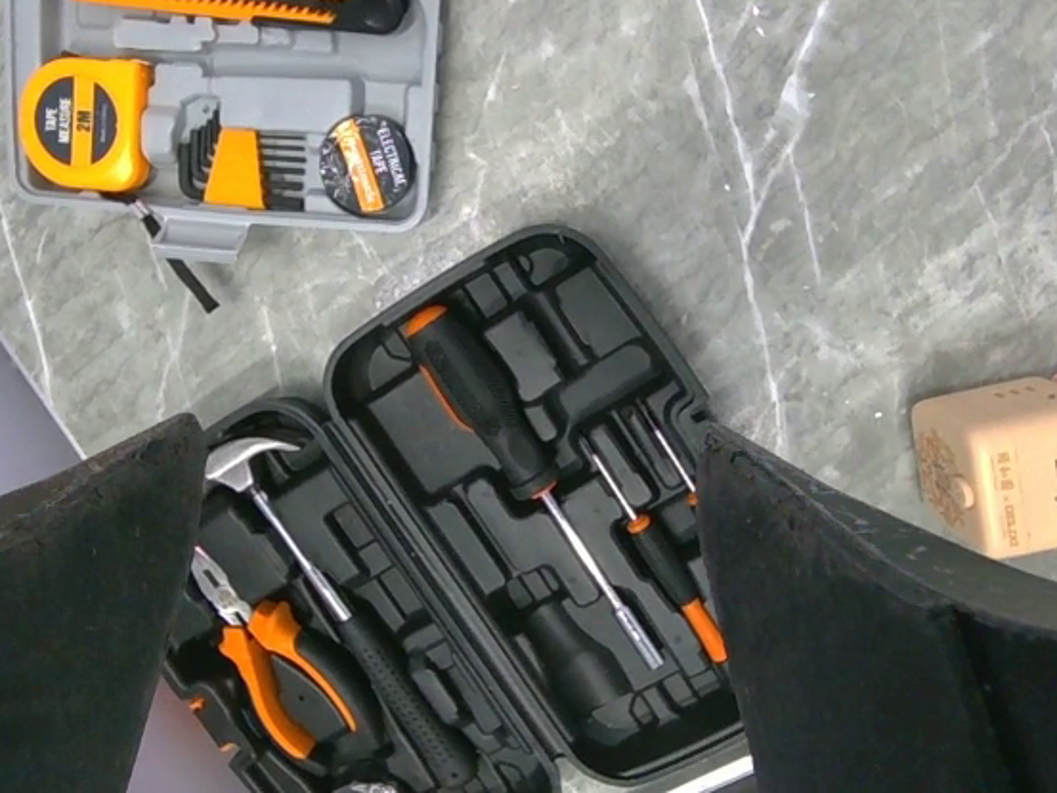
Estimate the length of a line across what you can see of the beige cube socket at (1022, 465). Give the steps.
Real size: about 6.9 cm
Opposite edges: (1008, 383), (1038, 550)
Size in pixels = sqrt((1038 - 1008)^2 + (550 - 383)^2) = 170 px
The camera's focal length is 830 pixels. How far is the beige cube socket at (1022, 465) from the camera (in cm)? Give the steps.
Distance = focal length * real size / size in pixels = 830 * 6.9 / 170 = 33.7 cm
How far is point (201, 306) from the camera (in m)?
0.413
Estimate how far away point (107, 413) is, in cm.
43.1
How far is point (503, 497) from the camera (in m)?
0.385
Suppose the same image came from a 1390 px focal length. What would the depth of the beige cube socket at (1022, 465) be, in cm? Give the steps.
Distance = focal length * real size / size in pixels = 1390 * 6.9 / 170 = 56.4 cm
